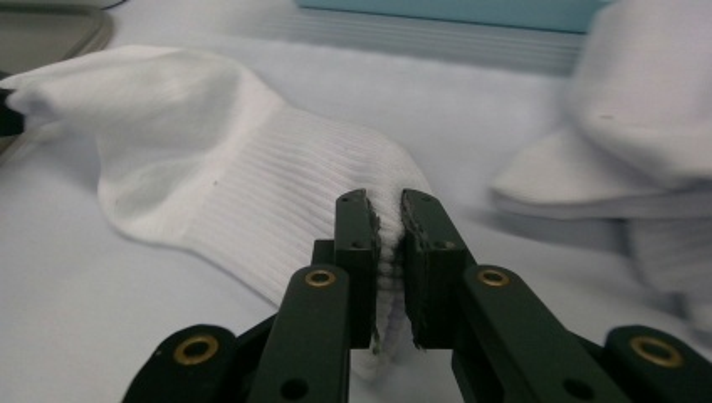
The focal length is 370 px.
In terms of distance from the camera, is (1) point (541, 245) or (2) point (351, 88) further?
(2) point (351, 88)

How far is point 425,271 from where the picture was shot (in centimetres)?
7.3

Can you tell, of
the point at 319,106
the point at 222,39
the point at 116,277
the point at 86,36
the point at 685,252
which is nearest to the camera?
the point at 685,252

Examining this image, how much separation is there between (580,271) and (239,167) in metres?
0.128

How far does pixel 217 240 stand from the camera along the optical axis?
127mm

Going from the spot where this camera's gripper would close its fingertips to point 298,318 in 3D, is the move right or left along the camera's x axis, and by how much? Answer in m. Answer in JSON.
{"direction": "left", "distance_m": 0.018}

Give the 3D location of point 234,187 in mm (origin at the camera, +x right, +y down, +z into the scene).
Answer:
(-47, -5, 142)

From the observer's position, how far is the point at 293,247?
115mm

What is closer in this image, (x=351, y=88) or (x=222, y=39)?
(x=351, y=88)

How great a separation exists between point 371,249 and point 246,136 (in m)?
0.107

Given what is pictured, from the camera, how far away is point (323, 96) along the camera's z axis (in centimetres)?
17.5

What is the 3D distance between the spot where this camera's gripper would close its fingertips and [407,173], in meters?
0.019

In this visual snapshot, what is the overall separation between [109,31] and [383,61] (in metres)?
0.199

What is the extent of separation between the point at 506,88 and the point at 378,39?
73mm

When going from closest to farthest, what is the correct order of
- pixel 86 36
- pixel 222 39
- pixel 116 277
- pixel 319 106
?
pixel 116 277, pixel 319 106, pixel 222 39, pixel 86 36

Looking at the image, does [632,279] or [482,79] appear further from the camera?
[482,79]

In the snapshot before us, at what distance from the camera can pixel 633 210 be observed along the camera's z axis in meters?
0.109

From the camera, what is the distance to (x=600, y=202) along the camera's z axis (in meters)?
0.111

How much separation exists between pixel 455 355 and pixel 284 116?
4.89 inches

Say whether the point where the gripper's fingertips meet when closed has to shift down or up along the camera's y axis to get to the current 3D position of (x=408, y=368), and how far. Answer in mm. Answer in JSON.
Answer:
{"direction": "down", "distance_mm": 38}

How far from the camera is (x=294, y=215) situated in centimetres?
12.2

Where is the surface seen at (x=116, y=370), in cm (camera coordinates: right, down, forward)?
(-8.0, 5.7, 12.2)

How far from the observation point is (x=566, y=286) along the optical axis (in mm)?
110

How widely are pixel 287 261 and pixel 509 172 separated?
0.083 metres

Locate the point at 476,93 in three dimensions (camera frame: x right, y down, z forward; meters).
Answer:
(0.053, -0.047, 0.158)

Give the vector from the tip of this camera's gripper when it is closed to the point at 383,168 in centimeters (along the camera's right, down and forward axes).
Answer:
(0.1, -1.7, 0.9)

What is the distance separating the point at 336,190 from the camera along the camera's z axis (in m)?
0.117
